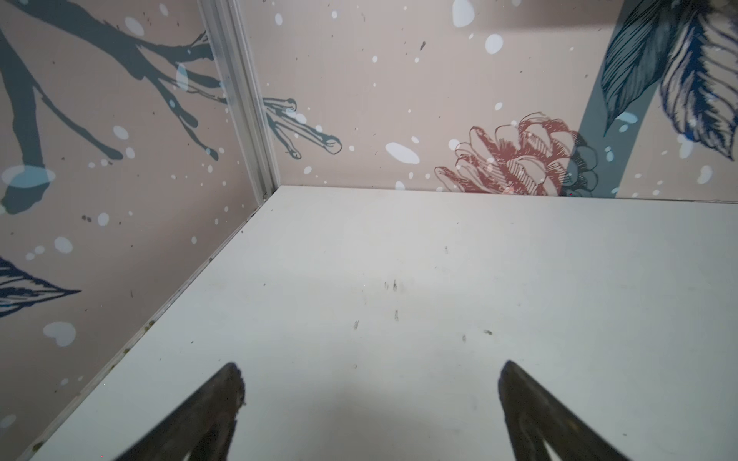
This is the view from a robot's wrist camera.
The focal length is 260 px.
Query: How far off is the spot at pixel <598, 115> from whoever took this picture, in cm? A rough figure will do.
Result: 40 cm
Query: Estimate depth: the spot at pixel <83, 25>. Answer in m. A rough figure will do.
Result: 0.25 m
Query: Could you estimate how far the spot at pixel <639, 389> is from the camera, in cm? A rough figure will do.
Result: 19 cm
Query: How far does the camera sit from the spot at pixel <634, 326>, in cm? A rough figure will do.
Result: 23 cm
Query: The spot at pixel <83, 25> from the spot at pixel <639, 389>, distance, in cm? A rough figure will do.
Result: 56 cm
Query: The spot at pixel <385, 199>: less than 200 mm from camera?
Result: No
